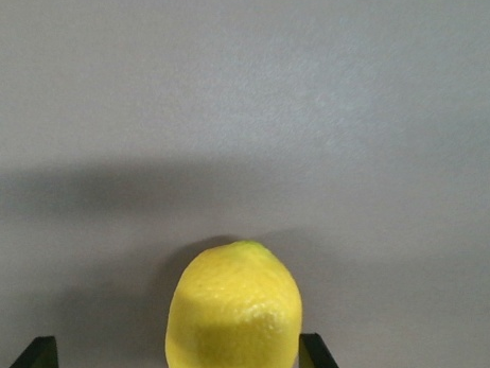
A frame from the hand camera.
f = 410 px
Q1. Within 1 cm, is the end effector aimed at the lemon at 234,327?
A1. no

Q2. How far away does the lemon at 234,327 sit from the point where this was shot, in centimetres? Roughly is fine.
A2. The camera is 17 cm from the lemon at 234,327.

